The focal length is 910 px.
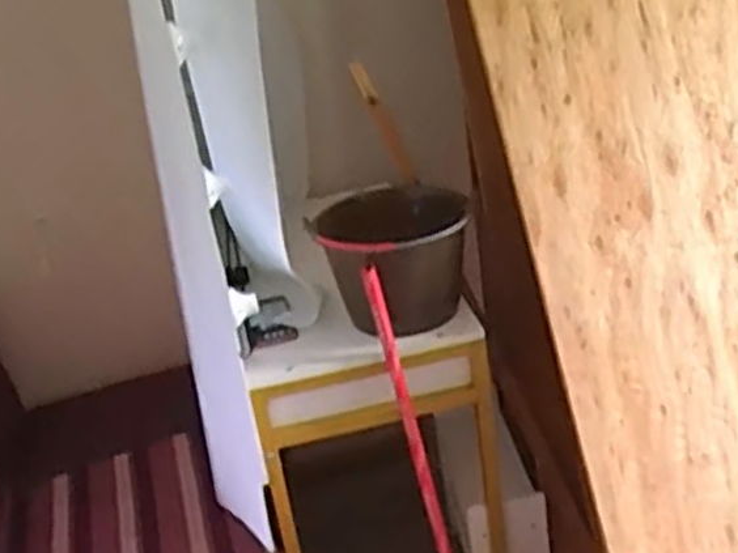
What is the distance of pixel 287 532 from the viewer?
5.081ft

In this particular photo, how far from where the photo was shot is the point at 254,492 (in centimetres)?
147.1

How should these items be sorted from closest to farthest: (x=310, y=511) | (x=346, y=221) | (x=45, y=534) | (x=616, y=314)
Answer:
(x=616, y=314) < (x=346, y=221) < (x=45, y=534) < (x=310, y=511)

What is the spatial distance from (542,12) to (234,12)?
514 millimetres

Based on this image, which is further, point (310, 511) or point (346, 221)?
point (310, 511)

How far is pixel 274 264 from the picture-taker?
5.252 ft

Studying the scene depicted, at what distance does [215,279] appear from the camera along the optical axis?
1373 mm

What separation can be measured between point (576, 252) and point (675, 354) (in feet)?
0.749

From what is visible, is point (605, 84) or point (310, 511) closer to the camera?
point (605, 84)

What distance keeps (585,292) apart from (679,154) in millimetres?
296

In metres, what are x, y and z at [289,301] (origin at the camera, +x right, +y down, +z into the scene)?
(-0.142, 0.045, 1.640)

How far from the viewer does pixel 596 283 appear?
142.2 cm

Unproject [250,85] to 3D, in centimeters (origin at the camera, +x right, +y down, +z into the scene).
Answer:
(-18.1, -29.2, 138.4)

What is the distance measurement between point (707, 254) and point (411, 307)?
0.489 metres

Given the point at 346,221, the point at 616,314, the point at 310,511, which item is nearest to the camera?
the point at 616,314

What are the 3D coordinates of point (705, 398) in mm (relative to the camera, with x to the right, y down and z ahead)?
(536, 193, 1433)

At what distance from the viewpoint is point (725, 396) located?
1.440 m

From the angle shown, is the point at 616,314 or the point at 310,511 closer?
the point at 616,314

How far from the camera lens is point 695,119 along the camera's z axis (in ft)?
4.908

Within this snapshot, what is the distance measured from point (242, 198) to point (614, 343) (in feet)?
2.144

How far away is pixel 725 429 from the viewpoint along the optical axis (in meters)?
1.430

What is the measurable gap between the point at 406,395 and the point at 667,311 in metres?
0.448

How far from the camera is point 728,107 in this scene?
151.0 cm
